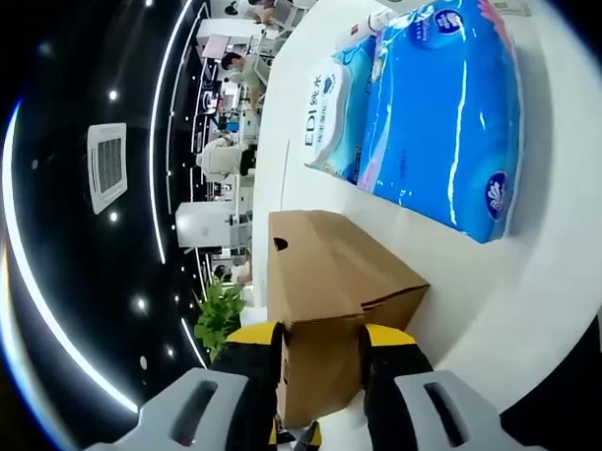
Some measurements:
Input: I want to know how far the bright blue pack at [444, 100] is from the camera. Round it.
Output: 6 cm
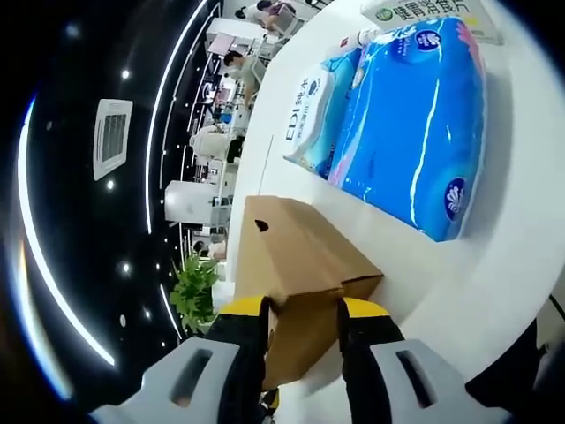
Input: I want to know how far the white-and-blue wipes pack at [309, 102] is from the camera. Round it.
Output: 15 cm
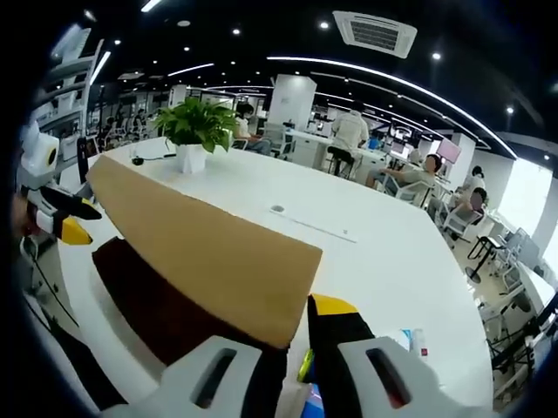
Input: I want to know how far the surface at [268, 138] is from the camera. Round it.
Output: 317 cm
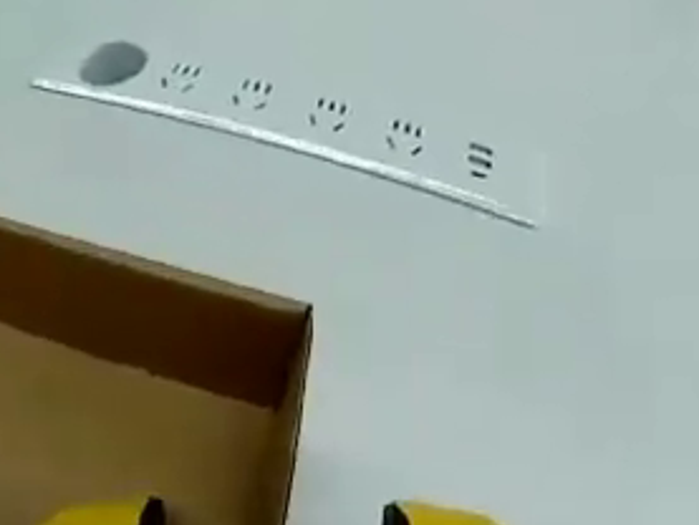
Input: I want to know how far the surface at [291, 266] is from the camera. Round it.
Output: 22 cm
